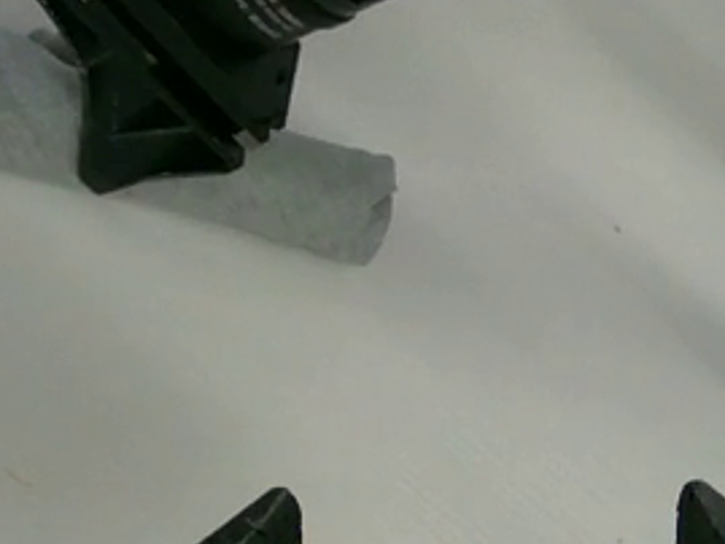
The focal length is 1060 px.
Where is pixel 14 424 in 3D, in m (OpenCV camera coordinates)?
(-0.129, 0.058, 0.410)

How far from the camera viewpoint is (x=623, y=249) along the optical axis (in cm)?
55.1

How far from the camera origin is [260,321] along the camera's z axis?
1.513 ft

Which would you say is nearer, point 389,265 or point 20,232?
point 20,232

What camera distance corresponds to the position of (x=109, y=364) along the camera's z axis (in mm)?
431

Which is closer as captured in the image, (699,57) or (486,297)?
(486,297)

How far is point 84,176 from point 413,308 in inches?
6.00

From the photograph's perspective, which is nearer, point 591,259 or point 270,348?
point 270,348

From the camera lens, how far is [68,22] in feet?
1.219

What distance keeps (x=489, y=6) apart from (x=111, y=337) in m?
0.283

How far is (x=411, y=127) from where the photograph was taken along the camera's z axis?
1.746ft

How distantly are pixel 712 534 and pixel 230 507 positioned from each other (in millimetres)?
328

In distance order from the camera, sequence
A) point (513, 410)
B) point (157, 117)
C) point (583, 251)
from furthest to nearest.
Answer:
point (583, 251) → point (513, 410) → point (157, 117)

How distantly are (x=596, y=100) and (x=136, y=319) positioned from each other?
0.288 m

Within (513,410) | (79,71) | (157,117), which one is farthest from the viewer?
(513,410)

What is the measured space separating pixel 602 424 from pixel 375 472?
0.402ft

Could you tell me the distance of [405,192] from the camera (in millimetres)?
515

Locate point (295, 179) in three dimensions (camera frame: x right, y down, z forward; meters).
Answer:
(-0.028, -0.040, 0.474)

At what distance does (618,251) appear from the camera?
0.549 metres

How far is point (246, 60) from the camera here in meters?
0.386

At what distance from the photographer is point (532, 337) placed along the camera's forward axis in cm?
50.8

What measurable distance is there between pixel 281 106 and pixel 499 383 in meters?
0.171

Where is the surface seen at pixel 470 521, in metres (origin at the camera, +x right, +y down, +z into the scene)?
(0.048, 0.110, 0.457)
